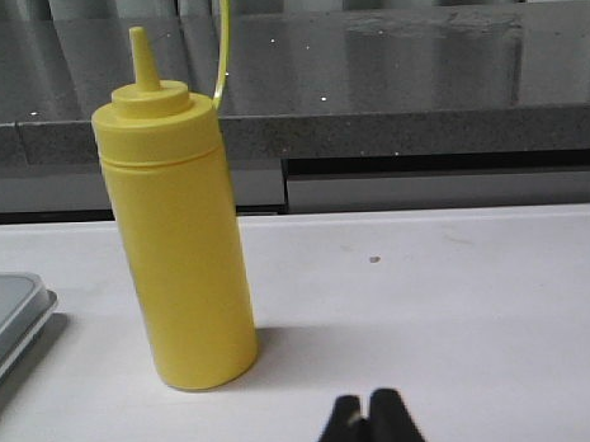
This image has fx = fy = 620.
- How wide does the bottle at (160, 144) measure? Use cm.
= 6.0
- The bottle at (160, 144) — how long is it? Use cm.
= 20.0
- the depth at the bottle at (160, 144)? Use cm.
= 30.0
